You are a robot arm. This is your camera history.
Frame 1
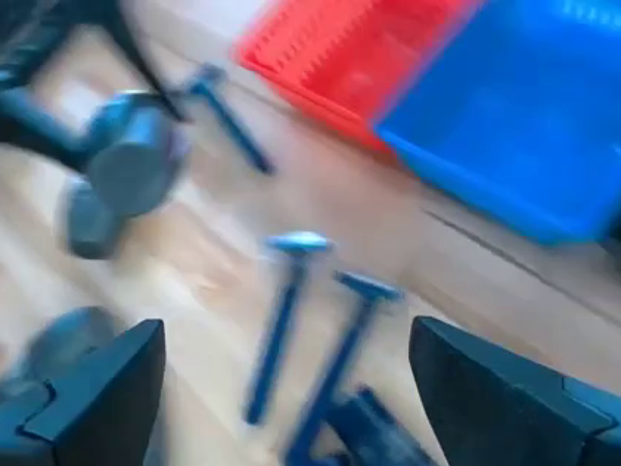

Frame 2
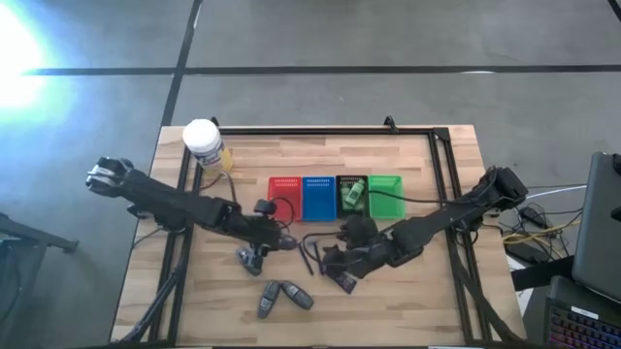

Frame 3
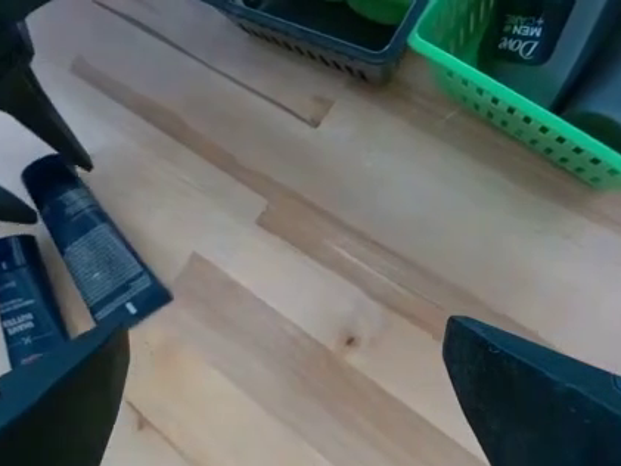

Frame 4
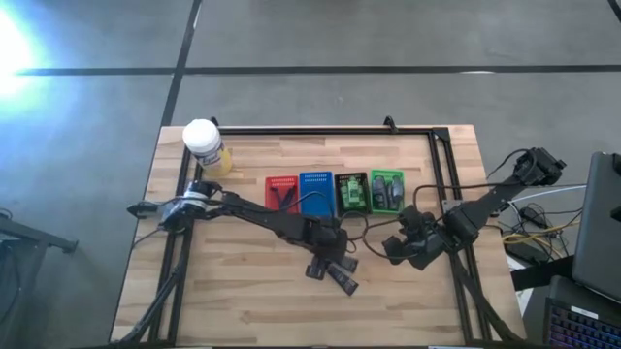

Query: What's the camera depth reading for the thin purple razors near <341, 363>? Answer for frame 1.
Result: 26.8 centimetres
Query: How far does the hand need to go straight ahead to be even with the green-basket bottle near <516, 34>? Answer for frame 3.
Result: 10.3 centimetres
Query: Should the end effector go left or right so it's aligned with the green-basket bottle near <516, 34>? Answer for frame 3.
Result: right
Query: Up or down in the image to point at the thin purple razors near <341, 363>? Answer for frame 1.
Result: down
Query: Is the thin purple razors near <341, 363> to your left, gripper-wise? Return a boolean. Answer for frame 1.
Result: false
